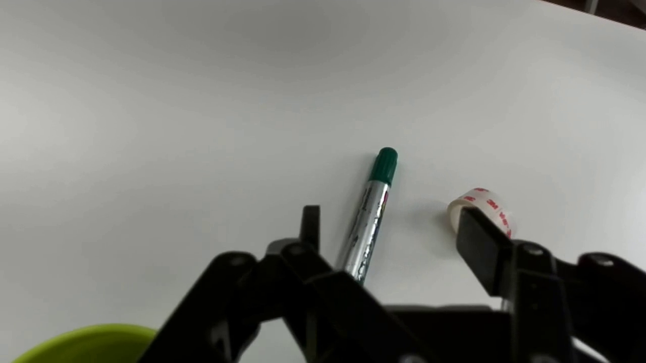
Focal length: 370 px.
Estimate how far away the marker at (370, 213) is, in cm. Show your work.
True size ≈ 1.8 cm
Opposite edges: (357, 210), (381, 217)
Apparent size = √((381 - 357)² + (217 - 210)²) = 25 px
Depth = focal length × true size / apparent size = 370 × 1.8 / 25 = 26.6 cm
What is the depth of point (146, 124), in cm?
27.5
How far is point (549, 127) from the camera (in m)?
0.338
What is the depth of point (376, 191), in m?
0.272
